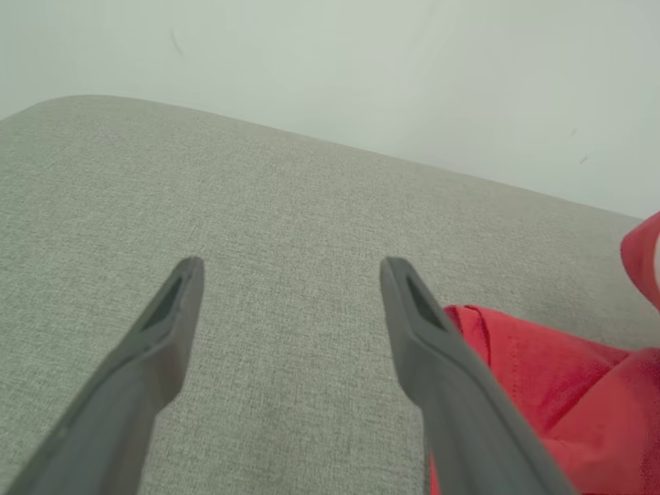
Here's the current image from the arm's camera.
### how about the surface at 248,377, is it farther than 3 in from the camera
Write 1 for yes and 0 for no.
1

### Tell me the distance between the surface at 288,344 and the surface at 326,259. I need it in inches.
2.7

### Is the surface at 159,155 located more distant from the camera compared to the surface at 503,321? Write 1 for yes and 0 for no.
1

